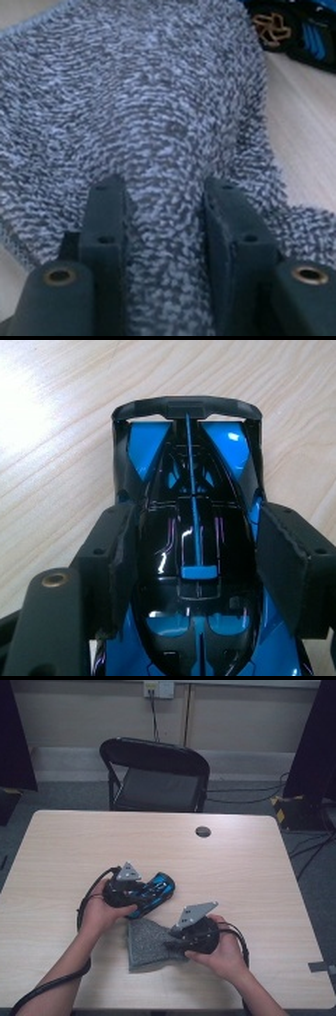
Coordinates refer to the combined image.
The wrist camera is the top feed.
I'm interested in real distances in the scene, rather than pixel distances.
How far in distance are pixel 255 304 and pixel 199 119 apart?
0.047m

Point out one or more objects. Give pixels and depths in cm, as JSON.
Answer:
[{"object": "grey terry cloth", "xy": [123, 93], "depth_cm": 10.3}]

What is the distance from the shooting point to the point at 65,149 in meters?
0.100

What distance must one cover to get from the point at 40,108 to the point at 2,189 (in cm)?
3.0

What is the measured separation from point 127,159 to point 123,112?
1.4 cm

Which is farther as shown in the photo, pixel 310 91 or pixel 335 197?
pixel 310 91

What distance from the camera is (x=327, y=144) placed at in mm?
160

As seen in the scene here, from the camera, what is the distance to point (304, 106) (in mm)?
168

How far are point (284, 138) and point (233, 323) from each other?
0.102 metres

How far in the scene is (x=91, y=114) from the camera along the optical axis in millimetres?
103

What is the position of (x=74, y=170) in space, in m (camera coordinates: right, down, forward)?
(-0.022, 0.001, 0.096)

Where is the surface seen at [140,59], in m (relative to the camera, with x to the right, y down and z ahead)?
(-0.008, -0.029, 0.111)

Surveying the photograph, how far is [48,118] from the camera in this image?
108mm

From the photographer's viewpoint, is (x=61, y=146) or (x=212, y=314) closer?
(x=212, y=314)

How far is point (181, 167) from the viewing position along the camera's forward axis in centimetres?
9.1

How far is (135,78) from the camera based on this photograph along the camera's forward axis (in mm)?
106

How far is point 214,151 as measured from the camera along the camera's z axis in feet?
0.338

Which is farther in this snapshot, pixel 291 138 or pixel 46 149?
pixel 291 138
